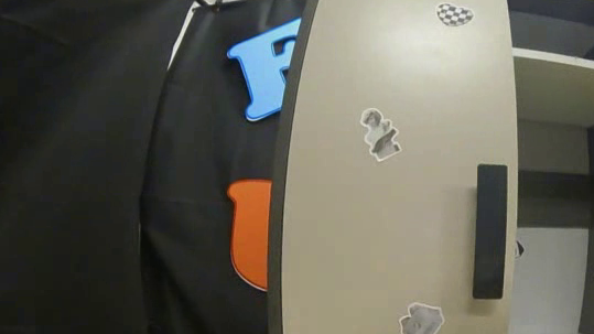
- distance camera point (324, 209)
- Approx. 36.7 cm
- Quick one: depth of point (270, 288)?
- Approx. 36.7 cm
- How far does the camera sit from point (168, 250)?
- Approx. 89.4 cm
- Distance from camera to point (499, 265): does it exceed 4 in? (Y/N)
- Y
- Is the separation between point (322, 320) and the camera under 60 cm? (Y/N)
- Y
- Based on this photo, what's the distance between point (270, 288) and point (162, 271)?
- Approx. 64.3 cm
